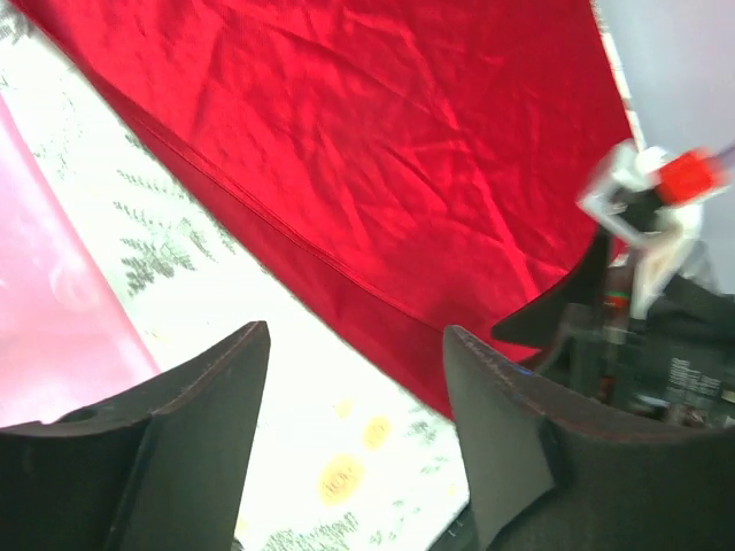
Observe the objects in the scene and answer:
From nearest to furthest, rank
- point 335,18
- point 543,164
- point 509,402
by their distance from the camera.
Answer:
1. point 509,402
2. point 335,18
3. point 543,164

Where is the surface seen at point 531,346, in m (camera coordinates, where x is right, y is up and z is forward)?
(0.129, -0.050, 0.335)

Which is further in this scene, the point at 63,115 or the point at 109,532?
the point at 63,115

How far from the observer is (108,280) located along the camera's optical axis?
24.8cm

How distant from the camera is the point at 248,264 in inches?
11.30

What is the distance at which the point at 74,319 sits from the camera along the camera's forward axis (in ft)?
0.77

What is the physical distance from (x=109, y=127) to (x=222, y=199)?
71mm

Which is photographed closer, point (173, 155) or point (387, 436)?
point (173, 155)

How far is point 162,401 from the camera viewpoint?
8.3cm

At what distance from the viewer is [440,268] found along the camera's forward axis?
14.36 inches

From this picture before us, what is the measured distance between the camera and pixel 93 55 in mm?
241

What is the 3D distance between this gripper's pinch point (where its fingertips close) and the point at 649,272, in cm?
15.4

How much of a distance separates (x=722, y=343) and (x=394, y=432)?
0.22 metres

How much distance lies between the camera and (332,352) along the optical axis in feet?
1.04

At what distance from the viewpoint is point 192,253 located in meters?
0.27

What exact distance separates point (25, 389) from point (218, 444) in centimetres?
18.8

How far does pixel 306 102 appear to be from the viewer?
0.30 metres

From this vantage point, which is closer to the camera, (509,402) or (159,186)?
(509,402)

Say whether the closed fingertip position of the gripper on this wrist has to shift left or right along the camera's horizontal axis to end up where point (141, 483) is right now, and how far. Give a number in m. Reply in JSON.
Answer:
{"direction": "left", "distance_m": 0.031}

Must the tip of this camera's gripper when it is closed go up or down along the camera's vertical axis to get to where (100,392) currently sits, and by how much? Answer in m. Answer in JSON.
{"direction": "down", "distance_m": 0.043}

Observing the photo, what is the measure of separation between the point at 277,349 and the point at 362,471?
0.12m

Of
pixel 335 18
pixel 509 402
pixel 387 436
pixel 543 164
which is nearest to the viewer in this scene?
pixel 509 402

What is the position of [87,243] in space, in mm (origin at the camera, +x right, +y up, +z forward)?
(-147, 19, 242)

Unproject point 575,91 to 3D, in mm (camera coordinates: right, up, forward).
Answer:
(216, 188, 444)

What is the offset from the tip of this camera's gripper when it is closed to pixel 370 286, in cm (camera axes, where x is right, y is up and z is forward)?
(1.0, 1.3, 18.3)

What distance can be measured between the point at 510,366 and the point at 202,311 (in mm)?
214

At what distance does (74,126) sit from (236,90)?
0.09 meters
